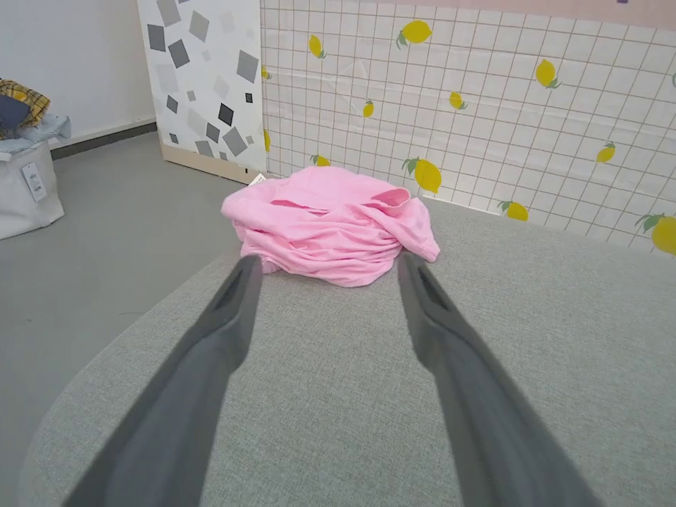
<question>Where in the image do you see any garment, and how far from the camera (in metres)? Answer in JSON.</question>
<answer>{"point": [328, 224], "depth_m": 0.328}</answer>
